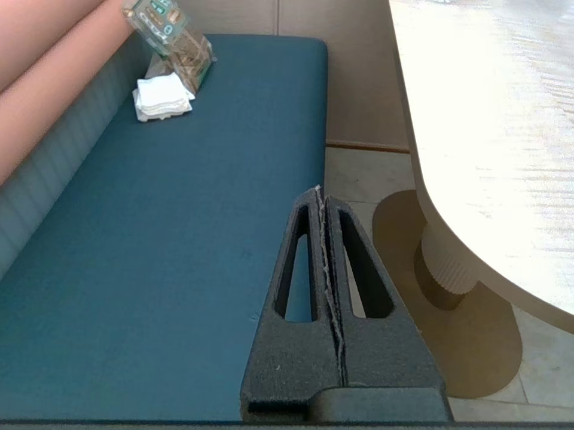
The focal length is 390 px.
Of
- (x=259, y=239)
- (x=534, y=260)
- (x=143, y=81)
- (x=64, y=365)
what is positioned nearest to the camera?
(x=534, y=260)

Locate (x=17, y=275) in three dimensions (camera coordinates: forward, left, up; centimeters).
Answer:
(57.0, 40.1, -8.9)

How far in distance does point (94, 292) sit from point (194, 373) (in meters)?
0.195

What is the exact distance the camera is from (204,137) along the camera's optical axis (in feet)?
2.653

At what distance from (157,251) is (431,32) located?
53.5 centimetres

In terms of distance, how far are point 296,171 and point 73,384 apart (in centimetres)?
49.1

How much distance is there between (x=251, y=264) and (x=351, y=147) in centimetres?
102.9

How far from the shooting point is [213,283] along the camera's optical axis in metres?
0.571

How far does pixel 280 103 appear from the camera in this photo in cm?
90.1

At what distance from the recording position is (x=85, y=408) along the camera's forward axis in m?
0.450

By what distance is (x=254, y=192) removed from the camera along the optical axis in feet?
2.311

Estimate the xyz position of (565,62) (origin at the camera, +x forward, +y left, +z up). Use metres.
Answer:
(0.541, -0.386, 0.212)

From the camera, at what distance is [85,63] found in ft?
2.336

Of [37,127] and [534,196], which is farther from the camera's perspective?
[37,127]

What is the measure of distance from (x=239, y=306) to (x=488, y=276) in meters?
0.343

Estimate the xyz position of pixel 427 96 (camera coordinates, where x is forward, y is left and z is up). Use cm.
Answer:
(45.3, -16.2, 13.8)

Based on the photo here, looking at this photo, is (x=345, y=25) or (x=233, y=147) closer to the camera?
(x=233, y=147)

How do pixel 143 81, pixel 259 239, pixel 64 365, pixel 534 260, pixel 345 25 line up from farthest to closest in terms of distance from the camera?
pixel 345 25
pixel 143 81
pixel 259 239
pixel 64 365
pixel 534 260

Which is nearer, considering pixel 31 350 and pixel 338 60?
pixel 31 350

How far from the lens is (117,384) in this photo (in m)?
0.470

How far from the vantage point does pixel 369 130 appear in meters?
1.485

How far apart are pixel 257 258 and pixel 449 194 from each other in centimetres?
33.5

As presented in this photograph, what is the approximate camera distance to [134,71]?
37.51 inches
